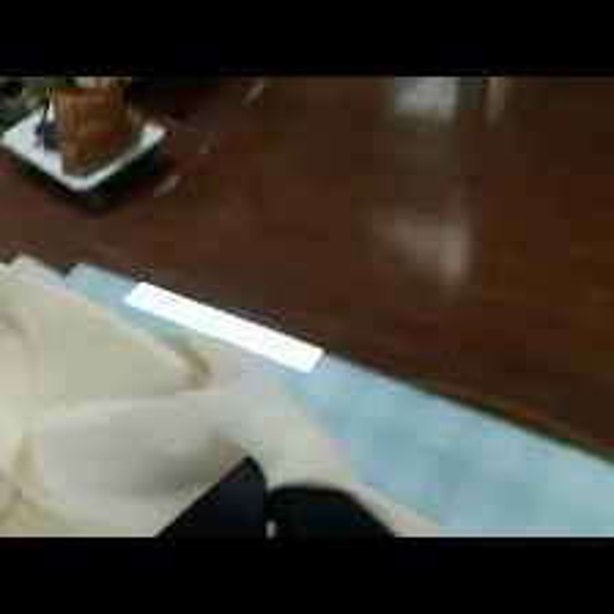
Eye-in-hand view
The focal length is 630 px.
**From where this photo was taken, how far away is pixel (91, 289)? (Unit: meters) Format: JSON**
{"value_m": 0.990}

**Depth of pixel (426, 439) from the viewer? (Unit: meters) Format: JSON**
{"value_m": 0.723}

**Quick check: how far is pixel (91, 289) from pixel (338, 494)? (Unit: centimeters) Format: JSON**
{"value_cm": 89.2}

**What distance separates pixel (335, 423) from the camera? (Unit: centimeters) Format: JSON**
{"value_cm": 75.6}

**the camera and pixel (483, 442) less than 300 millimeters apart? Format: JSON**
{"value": false}

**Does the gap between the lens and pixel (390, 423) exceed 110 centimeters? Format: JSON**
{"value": false}

